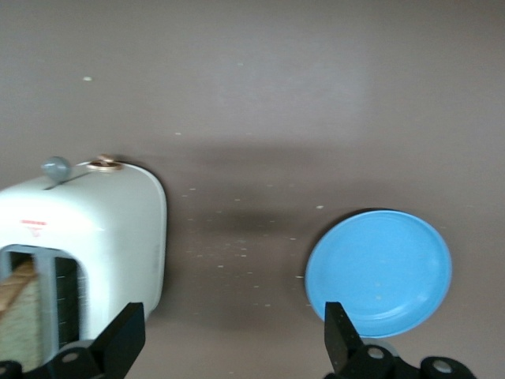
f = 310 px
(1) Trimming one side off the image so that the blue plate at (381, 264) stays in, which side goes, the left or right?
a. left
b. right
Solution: a. left
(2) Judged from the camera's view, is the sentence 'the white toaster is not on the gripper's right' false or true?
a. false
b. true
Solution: b. true
